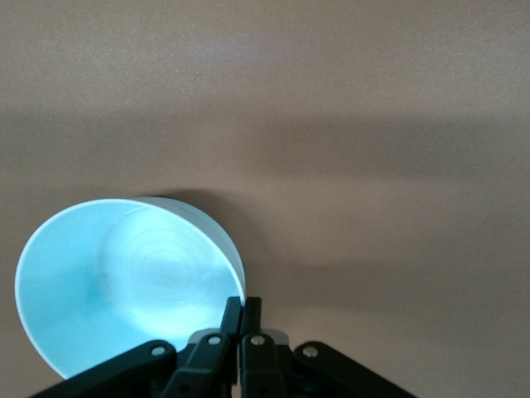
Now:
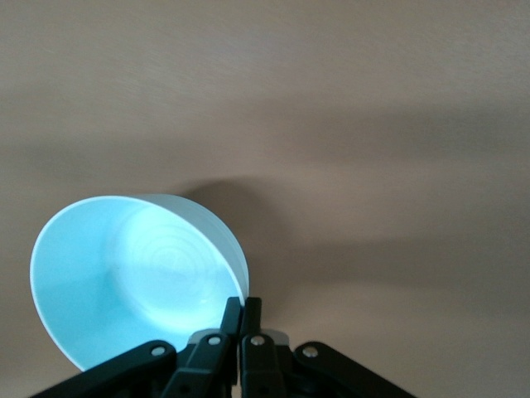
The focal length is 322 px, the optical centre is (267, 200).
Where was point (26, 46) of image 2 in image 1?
out of view
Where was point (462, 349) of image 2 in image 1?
hidden
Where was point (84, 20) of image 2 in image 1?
out of view
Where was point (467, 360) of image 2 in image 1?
hidden
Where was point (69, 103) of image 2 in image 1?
out of view
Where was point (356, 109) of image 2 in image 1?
[255, 96]
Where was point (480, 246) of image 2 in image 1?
[386, 263]
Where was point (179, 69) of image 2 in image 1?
[40, 21]
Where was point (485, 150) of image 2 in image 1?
[395, 156]
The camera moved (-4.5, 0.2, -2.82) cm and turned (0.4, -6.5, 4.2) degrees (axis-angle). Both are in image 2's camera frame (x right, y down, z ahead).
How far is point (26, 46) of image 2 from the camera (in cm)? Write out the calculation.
Same point in image 1: out of view, so can't triangulate
Depth by eye ≈ 20.4 cm
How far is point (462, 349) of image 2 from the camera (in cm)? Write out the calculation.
Same point in image 1: hidden, so can't triangulate
Depth by eye ≈ 22.1 cm
